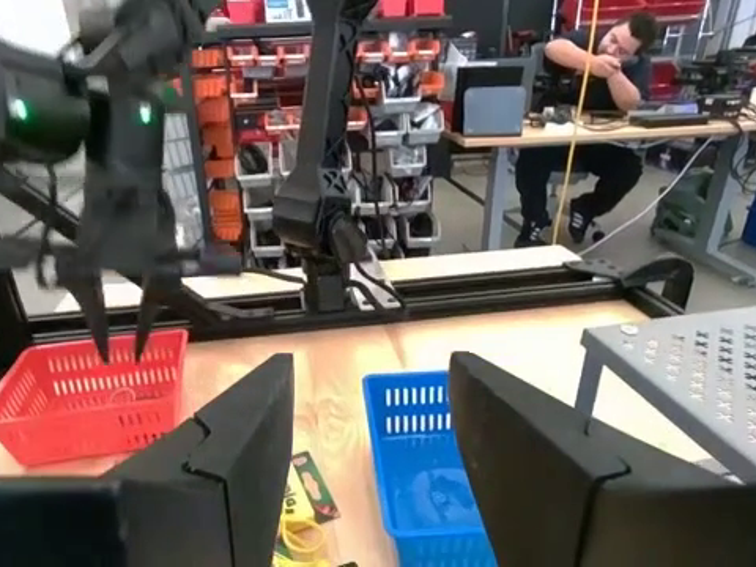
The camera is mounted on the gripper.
Best lateral move for the gripper to line up with the grey stand seen at 722,367: right.
Horizontal move in the image needed to bring the blue basket seen at 407,495 to the grey stand seen at 722,367: right.
the on-screen vertical direction for getting the grey stand seen at 722,367 to the blue basket seen at 407,495 is down
